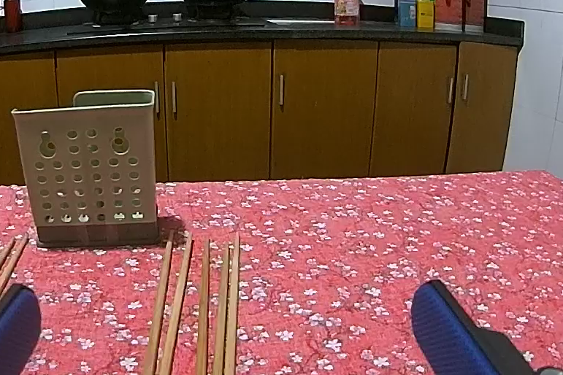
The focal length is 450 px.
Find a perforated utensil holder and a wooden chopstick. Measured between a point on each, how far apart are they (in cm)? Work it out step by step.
Perforated utensil holder: at (90, 163), depth ~ 40.4 cm
Wooden chopstick: at (166, 259), depth ~ 40.2 cm
Gap across the image ~ 11.3 cm
Depth gap = 40.4 - 40.2 = 0.2 cm
Total distance = sqrt(gap across the image**2 + depth gap**2) = sqrt(11.3**2 + 0.2**2) = 11.3 cm
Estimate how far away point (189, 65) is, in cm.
151.3
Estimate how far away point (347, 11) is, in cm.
198.8
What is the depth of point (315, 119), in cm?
165.2
